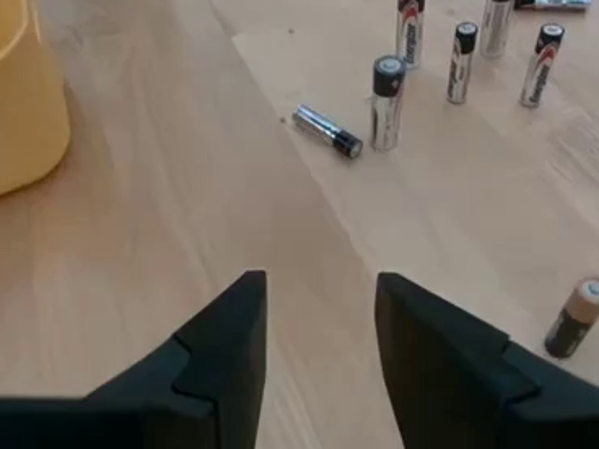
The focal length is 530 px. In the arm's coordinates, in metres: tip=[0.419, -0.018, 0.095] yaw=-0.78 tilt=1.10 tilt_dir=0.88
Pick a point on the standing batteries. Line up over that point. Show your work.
Standing batteries: at (386, 101)
Going straight down, the gripper lands at: (357, 435)
Gap right in the image ≈ 0.029 m
Gap up in the image ≈ 0.133 m
Image right, in the arm's axes = (cos(yaw), sin(yaw)) = (cos(-0.78), sin(-0.78)) = (0.711, -0.703)
Image up, in the arm's axes = (-sin(yaw), cos(yaw)) = (0.703, 0.711)
Move = gap right · image right + gap up · image up = 0.029 · (0.711, -0.703) + 0.133 · (0.703, 0.711) = (0.114, 0.074) m
New position = tip + move = (0.419, -0.018) + (0.114, 0.074) = (0.533, 0.056) m
Distance to move = √(0.114² + 0.074²) = 0.136 m
Lined up before moving (within 0.02 m)? 0.136 ≥ 0.02, so no
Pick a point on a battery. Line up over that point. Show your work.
Battery: at (575, 316)
Going straight down, the gripper lands at: (357, 435)
Gap right in the image ≈ 0.074 m
Gap up in the image ≈ 0.024 m
Image right, in the arm's axes = (cos(yaw), sin(yaw)) = (cos(-0.78), sin(-0.78)) = (0.711, -0.703)
Image up, in the arm's axes = (-sin(yaw), cos(yaw)) = (0.703, 0.711)
Move = gap right · image right + gap up · image up = 0.074 · (0.711, -0.703) + 0.024 · (0.703, 0.711) = (0.069, -0.035) m
New position = tip + move = (0.419, -0.018) + (0.069, -0.035) = (0.488, -0.053) m
Distance to move = √(0.069² + (-0.035)²) = 0.077 m
Lined up before moving (within 0.02 m)? 0.077 ≥ 0.02, so no
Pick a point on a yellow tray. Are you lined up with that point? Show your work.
Yellow tray: at (12, 130)
Going straight down, the gripper lands at: (357, 435)
Gap right in the image ≈ -0.146 m
Gap up in the image ≈ 0.129 m
Image right, in the arm's axes = (cos(yaw), sin(yaw)) = (cos(-0.78), sin(-0.78)) = (0.711, -0.703)
Image up, in the arm's axes = (-sin(yaw), cos(yaw)) = (0.703, 0.711)
Move = gap right · image right + gap up · image up = -0.146 · (0.711, -0.703) + 0.129 · (0.703, 0.711) = (-0.013, 0.194) m
New position = tip + move = (0.419, -0.018) + (-0.013, 0.194) = (0.406, 0.176) m
Distance to move = √((-0.013)² + 0.194²) = 0.194 m
Lined up (within 0.02 m)? 0.194 ≥ 0.02, so no
